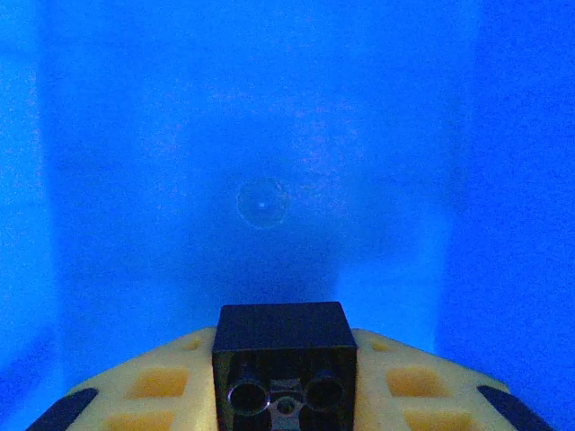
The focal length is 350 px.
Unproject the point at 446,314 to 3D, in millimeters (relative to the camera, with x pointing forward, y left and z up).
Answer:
(119, -56, -33)

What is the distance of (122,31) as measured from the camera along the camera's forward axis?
0.313 ft

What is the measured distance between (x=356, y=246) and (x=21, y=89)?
0.104 metres

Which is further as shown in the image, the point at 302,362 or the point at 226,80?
the point at 226,80

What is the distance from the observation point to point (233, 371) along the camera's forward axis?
0.241 ft

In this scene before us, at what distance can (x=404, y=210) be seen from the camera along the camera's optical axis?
11.4cm

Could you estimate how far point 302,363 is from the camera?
74mm

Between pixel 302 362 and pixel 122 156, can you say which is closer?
pixel 302 362

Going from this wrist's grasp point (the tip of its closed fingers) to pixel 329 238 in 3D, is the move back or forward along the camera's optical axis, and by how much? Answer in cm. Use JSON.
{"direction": "forward", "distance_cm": 2.0}

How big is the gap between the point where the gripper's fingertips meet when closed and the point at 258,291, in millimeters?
25

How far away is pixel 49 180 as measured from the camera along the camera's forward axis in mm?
98

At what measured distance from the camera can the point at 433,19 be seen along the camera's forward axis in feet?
0.339

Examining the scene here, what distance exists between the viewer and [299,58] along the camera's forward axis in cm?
10.2

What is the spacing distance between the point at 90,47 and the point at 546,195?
0.404ft

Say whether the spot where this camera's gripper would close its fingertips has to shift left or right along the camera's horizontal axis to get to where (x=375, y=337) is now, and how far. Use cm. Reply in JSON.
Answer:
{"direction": "right", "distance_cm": 2.1}

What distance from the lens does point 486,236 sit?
10.4 cm

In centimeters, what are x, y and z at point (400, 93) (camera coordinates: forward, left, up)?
(10.7, -3.6, 3.7)

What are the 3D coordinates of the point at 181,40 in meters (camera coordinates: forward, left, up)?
(0.098, 0.028, 0.049)

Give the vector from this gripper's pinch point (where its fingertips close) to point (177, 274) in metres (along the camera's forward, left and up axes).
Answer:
(0.017, 0.034, 0.017)

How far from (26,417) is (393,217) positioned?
122 mm

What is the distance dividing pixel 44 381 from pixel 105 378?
56 mm

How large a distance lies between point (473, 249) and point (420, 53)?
0.203 feet

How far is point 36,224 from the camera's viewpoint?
0.318 feet

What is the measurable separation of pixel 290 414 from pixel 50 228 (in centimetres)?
8.3
